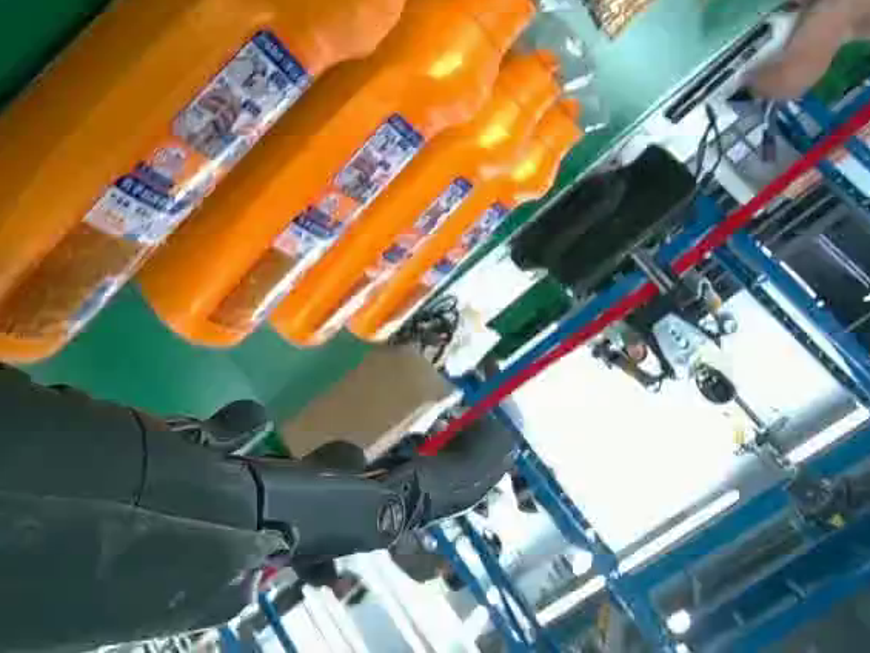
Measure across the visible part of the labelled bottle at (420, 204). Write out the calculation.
Actual size: about 28.0 cm
Edges: (291, 342), (556, 61)
Size in the image = sqrt((556 - 291)^2 + (342 - 61)^2) = 386 px
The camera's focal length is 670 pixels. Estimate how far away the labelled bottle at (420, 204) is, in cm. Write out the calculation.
Distance = focal length * actual size / size in the image = 670 * 28.0 / 386 = 48.6 cm
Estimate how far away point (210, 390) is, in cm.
69.5
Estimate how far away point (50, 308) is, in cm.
27.7
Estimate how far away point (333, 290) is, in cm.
49.4
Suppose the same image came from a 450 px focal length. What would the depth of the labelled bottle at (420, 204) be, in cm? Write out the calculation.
Distance = focal length * actual size / size in the image = 450 * 28.0 / 386 = 32.6 cm
